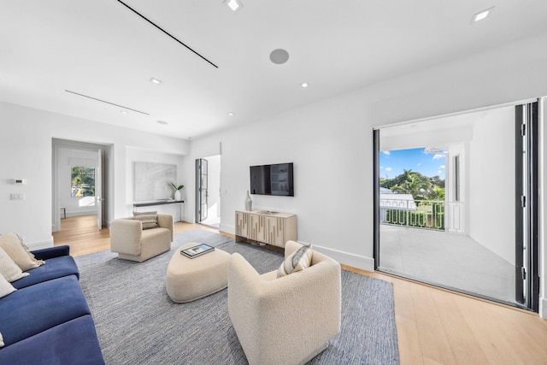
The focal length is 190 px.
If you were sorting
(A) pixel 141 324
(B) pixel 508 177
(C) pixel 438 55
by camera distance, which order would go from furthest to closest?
1. (B) pixel 508 177
2. (C) pixel 438 55
3. (A) pixel 141 324

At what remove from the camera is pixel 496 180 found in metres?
3.48

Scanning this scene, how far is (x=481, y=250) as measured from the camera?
360cm

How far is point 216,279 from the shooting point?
2227 millimetres

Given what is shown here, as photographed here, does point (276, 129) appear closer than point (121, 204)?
Yes

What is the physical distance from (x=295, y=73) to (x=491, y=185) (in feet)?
14.3

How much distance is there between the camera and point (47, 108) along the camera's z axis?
3.68 m

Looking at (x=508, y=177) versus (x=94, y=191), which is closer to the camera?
(x=508, y=177)

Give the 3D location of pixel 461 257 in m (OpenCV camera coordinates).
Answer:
(3.25, 1.30, 3.26)

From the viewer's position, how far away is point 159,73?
2.50 meters

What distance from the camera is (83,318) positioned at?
49.8 inches

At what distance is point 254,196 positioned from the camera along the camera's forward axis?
4.42m

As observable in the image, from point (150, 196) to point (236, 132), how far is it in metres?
3.31

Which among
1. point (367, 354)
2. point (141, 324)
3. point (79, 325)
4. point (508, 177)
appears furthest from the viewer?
point (508, 177)

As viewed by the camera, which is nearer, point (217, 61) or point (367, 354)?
point (367, 354)

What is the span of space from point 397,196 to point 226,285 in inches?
244

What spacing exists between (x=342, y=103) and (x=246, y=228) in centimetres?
297

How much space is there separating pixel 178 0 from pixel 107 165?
217 inches

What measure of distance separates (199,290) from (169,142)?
196 inches

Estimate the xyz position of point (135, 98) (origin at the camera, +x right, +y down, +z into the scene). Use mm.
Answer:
(-2382, -1445, 3246)

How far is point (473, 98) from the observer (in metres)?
2.10

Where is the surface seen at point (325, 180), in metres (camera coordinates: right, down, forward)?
(0.90, -0.03, 3.26)

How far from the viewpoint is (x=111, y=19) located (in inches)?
66.6
